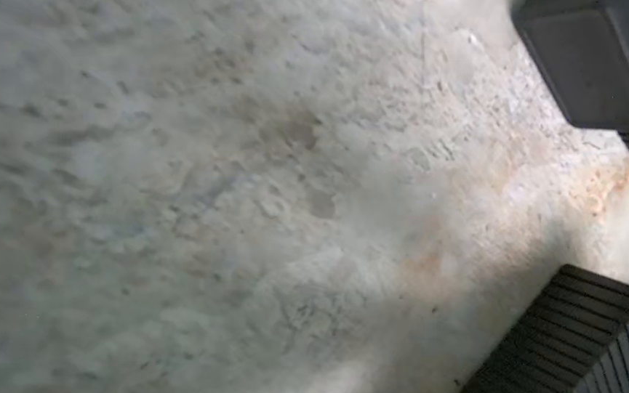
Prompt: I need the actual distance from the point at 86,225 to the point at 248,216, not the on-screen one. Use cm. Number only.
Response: 2.3

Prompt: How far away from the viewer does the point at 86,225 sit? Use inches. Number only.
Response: 3.3

